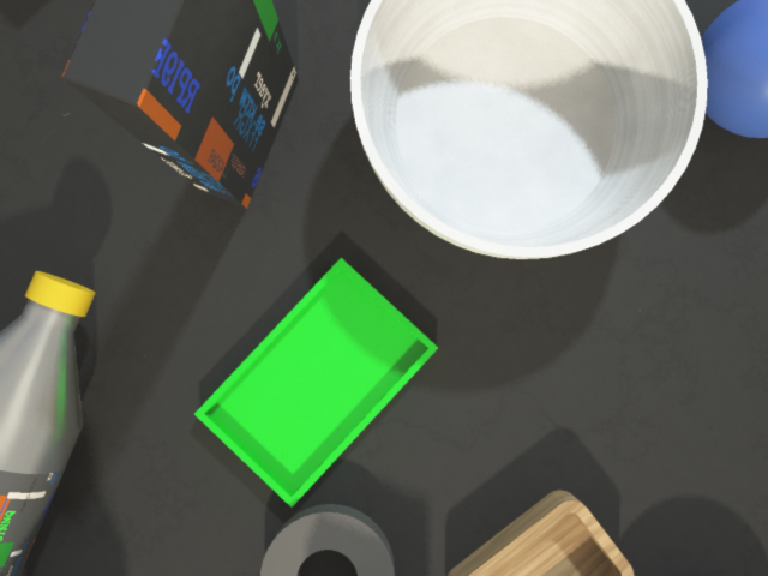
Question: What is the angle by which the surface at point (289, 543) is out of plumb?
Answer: 90°.

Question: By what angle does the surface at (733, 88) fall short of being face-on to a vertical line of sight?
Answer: 63°.

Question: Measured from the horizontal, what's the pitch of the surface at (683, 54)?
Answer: 86°.

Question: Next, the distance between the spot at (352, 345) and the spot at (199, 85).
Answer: 0.17 metres.

